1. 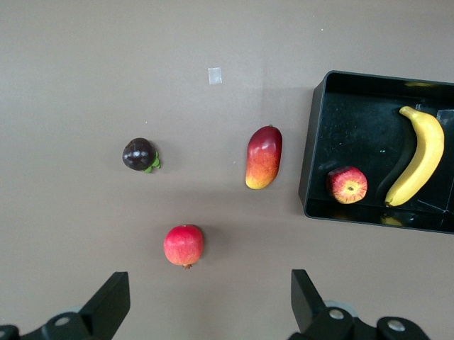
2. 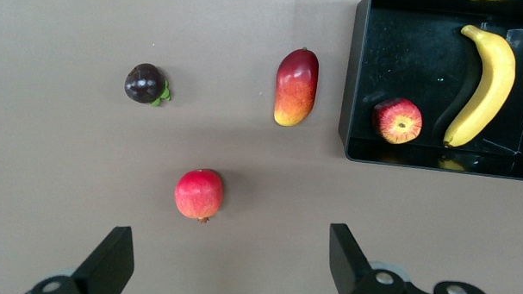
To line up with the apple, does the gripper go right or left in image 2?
Right.
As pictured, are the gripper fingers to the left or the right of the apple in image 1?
Left.
